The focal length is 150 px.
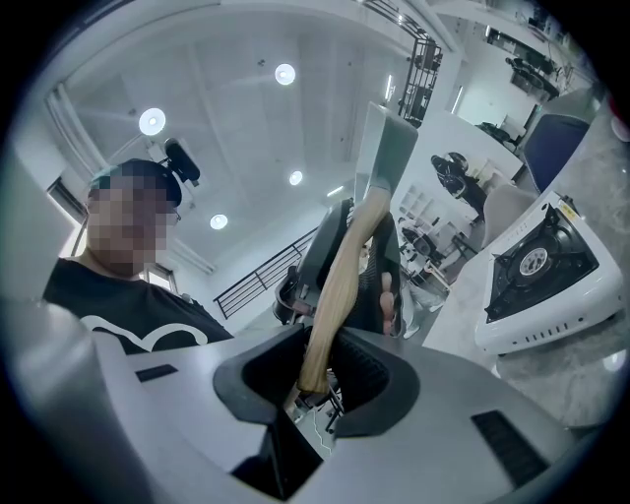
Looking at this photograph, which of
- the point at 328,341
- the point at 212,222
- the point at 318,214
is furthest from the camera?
the point at 318,214

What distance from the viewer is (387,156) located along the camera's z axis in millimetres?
94

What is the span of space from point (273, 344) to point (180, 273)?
4.788 m

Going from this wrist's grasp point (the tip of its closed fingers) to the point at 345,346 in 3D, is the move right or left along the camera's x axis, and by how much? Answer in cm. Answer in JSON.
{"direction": "right", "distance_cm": 2.4}

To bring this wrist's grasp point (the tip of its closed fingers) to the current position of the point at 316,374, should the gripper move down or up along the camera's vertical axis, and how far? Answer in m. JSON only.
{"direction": "down", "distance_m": 0.028}

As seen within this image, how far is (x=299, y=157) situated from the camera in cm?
442.4

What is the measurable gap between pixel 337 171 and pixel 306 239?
11.213 feet

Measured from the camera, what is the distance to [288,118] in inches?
133.43

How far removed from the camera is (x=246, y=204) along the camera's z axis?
4.249 meters

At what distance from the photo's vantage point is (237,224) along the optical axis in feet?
14.495

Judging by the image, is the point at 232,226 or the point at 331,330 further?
the point at 232,226

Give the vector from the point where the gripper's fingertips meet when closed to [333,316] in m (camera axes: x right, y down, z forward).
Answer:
(0.017, -0.011, -0.015)

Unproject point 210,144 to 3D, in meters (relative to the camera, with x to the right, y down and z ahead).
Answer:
(-2.615, -2.627, 2.665)

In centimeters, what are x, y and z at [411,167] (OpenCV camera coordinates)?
(235.4, -210.2, 304.7)

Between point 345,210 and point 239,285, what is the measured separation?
462.4 cm

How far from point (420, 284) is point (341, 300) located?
3890 millimetres

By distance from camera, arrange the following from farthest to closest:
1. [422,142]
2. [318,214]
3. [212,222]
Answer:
[318,214]
[212,222]
[422,142]

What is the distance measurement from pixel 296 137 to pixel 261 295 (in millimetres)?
4857

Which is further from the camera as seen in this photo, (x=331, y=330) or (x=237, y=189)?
(x=237, y=189)

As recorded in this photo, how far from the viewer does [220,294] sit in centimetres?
382.7

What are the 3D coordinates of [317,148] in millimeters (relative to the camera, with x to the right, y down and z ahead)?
(-5, -3622, 4556)

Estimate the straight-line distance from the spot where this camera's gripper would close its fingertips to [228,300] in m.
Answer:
4.670

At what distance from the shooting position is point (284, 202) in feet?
16.804

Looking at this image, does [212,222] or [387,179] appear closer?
[387,179]

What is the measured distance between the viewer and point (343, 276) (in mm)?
97

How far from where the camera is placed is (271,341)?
0.239 ft

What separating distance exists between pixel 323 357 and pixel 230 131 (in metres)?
4.633
